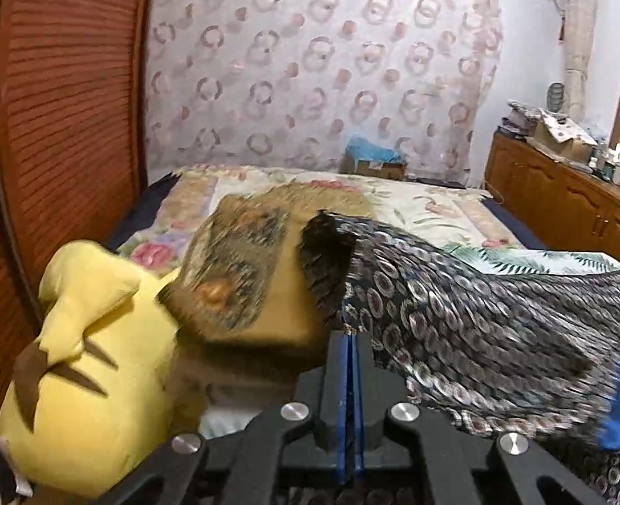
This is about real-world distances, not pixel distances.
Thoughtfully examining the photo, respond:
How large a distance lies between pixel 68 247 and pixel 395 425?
54.1 cm

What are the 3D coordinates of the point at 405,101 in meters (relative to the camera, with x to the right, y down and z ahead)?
(0.582, -0.951, 2.012)

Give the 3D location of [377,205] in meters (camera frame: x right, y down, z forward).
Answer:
(0.255, -0.178, 1.303)

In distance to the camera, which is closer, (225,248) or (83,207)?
(225,248)

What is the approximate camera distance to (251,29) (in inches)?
68.23

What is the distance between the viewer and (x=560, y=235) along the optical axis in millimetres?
1535

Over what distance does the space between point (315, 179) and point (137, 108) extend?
79.3cm

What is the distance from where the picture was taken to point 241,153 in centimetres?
210.8

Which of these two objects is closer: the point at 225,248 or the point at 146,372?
the point at 225,248

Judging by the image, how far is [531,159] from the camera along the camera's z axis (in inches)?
69.84

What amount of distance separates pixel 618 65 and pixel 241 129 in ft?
7.931

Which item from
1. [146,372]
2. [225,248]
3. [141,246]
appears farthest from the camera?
[141,246]

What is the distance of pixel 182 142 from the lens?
203.8cm

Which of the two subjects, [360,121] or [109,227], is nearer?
[109,227]

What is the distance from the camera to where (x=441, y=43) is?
5.942 ft

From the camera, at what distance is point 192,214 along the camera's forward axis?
3.353ft

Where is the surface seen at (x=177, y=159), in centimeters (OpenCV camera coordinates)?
(-85.7, -58.7, 208.4)

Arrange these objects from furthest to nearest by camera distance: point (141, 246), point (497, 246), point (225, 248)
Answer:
point (497, 246) → point (141, 246) → point (225, 248)

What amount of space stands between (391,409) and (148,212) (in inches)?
41.47

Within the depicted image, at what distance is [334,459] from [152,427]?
1.317 ft

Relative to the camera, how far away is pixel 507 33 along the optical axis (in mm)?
1764

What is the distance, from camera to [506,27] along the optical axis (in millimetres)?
1744

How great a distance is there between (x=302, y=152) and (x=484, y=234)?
1.311m
